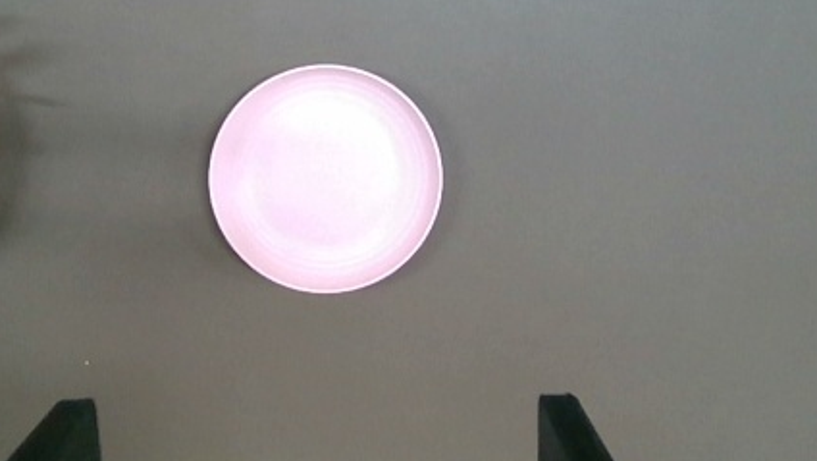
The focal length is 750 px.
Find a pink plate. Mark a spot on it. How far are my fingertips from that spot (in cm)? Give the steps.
Where the fingertips would meet: at (319, 411), depth ≈ 16.4 cm
Pink plate: at (324, 180), depth ≈ 64.5 cm
Ahead = object depth - fingertip depth = 64.5 - 16.4 = 48.1 cm
Right of the fingertips ≈ -2.7 cm
Down from the fingertips ≈ -2.5 cm
Straight-line distance = √(ahead² + right² + down²) = √(48.1² + (-2.7)² + (-2.5)²) = 48.2 cm
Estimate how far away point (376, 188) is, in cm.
64.8
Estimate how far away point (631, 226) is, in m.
0.672
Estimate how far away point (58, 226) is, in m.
0.652
